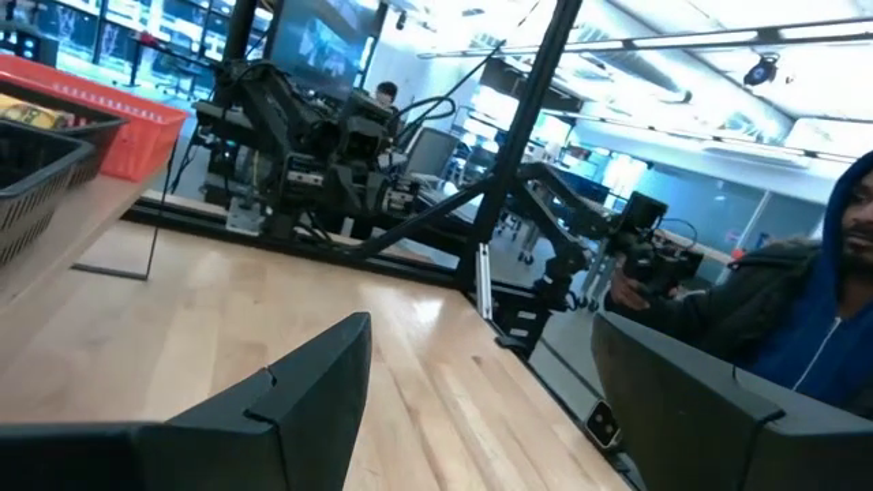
fingertips to the black basket seen at (25, 147): Left 0.290 m, then up 0.020 m, then forward 0.202 m
